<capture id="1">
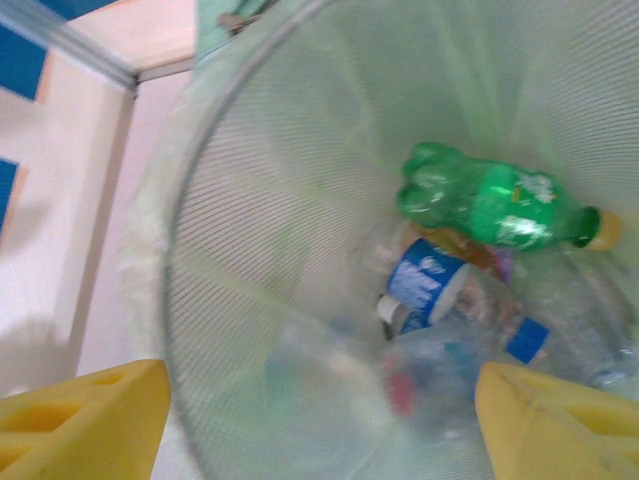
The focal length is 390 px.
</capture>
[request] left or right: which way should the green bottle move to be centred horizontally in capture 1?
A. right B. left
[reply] B
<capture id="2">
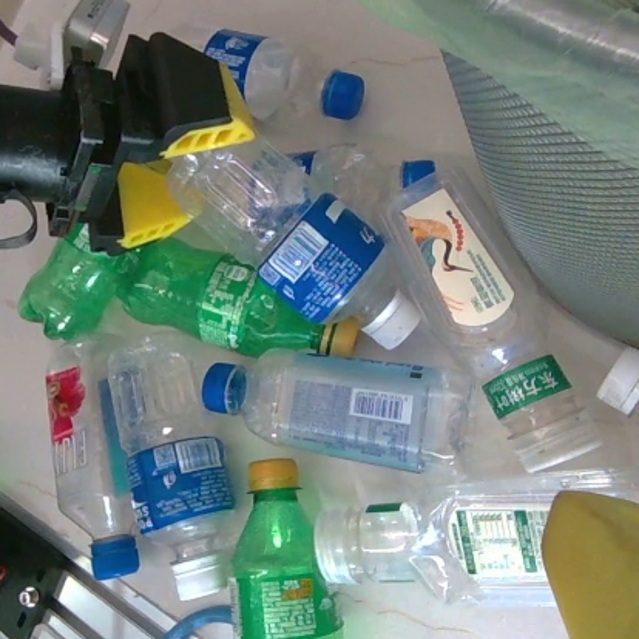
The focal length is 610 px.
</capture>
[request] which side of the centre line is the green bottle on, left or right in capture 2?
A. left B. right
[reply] A
